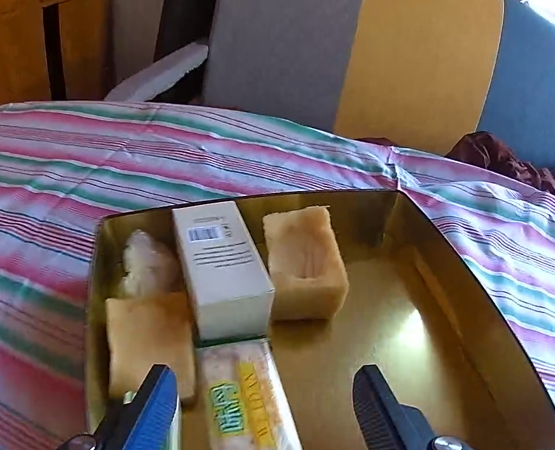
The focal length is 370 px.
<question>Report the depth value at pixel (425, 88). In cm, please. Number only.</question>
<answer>88.4</answer>
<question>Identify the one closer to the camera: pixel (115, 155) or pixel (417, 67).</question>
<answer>pixel (115, 155)</answer>
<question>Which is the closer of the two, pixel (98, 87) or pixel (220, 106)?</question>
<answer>pixel (220, 106)</answer>
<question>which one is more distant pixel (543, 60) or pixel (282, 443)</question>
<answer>pixel (543, 60)</answer>
